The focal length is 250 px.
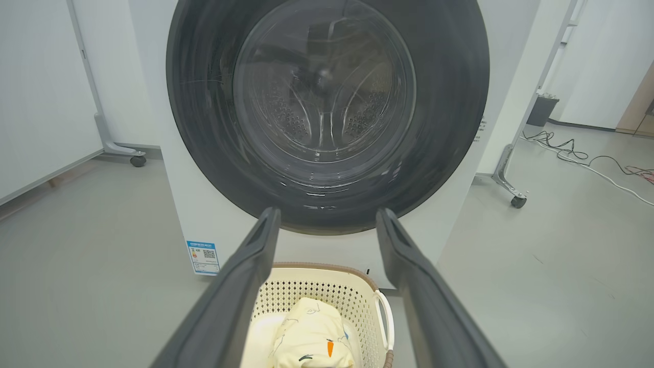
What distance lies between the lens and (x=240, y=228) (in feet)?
1.703

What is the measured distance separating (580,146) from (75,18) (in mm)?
3090

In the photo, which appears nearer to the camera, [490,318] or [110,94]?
[490,318]

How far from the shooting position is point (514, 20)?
327 mm

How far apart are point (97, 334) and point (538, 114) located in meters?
3.307

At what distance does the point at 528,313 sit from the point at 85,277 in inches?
43.16

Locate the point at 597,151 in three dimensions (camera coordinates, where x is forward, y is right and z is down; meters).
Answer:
(1.787, 2.065, -0.203)

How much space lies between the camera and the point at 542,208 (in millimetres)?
1028

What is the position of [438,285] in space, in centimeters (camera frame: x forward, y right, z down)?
(6.8, 3.2, 3.0)

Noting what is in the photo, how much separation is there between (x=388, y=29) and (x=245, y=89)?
0.754 feet

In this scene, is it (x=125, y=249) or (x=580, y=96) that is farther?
(x=580, y=96)

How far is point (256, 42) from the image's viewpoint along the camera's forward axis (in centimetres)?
36.3

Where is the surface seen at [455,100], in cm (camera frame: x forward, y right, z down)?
(35.2, 18.7, -11.0)

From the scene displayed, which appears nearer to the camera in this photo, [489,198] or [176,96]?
[176,96]

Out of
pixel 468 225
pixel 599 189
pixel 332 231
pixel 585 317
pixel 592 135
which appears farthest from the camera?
pixel 592 135

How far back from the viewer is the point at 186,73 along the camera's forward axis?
355 millimetres

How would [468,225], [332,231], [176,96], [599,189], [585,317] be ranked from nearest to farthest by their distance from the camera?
[176,96]
[332,231]
[585,317]
[468,225]
[599,189]

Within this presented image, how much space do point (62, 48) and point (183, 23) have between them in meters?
0.960

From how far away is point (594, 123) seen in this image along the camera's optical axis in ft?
7.914

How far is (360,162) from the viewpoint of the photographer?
463 mm

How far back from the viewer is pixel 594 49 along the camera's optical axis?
222.8cm

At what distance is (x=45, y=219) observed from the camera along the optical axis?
0.766m

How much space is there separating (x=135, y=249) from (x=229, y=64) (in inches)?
24.38
